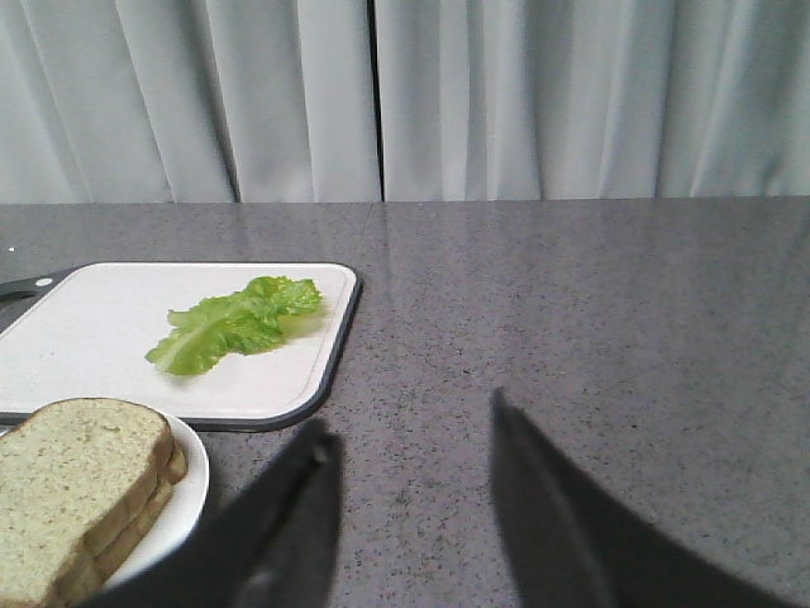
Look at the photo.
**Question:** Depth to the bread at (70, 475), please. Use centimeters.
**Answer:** 32.8 cm

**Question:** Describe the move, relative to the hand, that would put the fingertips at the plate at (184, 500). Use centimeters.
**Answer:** Left: 13.4 cm / down: 17.8 cm / forward: 20.7 cm

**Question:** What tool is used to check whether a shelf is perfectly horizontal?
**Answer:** A spirit level

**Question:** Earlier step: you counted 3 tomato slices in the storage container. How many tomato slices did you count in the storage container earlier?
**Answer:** I counted 3 tomato slices in the storage container.

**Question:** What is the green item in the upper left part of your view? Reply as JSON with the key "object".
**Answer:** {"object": "lettuce"}

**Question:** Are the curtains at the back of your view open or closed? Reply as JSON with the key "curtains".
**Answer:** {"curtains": "closed"}

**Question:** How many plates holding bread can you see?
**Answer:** One plate

